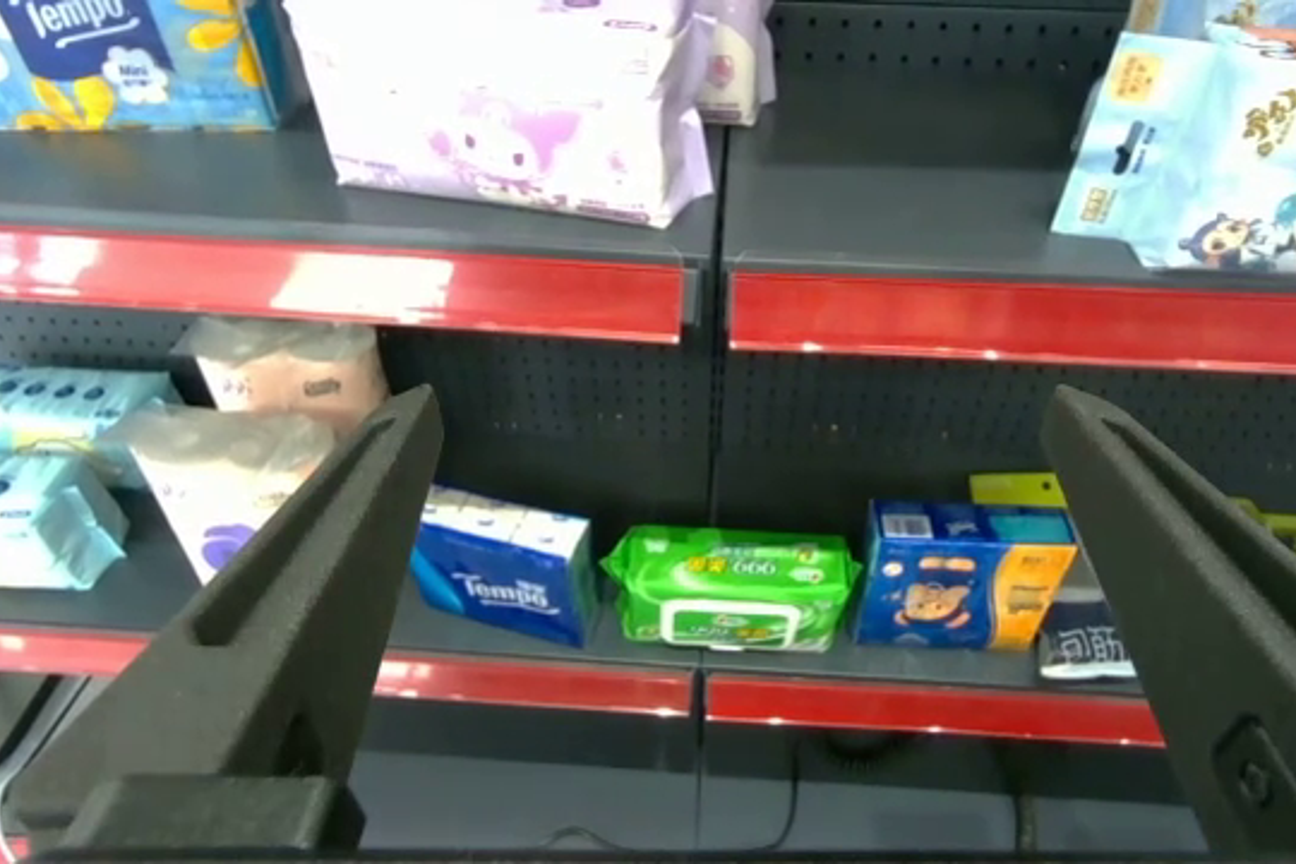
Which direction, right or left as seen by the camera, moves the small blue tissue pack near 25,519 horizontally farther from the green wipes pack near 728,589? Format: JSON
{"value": "left"}
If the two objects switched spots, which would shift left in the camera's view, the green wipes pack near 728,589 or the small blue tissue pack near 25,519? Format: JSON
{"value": "the green wipes pack"}
